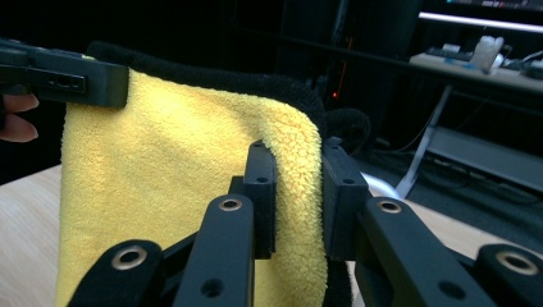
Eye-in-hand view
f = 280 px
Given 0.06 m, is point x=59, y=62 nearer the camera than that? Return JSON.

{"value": false}

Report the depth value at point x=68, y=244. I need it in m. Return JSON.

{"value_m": 0.163}

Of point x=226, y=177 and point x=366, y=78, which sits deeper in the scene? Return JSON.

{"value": "point x=366, y=78"}

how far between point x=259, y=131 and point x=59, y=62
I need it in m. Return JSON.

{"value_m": 0.115}

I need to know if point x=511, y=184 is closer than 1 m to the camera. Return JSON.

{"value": false}

